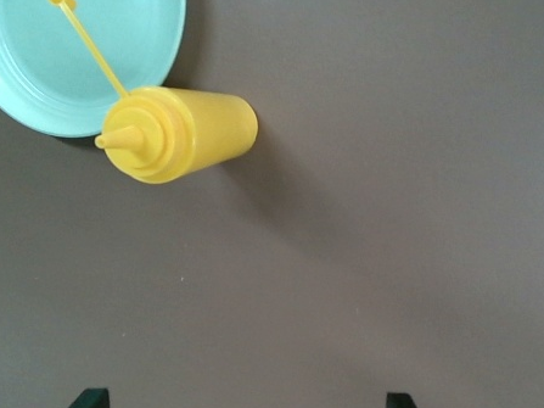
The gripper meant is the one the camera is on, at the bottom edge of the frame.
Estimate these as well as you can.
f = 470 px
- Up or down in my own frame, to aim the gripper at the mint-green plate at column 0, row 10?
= up
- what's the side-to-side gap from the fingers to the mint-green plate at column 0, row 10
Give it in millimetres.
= left 214
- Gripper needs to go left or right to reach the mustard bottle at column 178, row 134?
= left
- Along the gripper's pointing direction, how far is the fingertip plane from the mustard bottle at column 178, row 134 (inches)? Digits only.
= 2.7
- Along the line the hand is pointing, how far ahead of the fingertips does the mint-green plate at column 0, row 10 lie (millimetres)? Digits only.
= 239
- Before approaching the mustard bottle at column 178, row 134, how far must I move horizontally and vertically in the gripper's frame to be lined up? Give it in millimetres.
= left 38; up 98
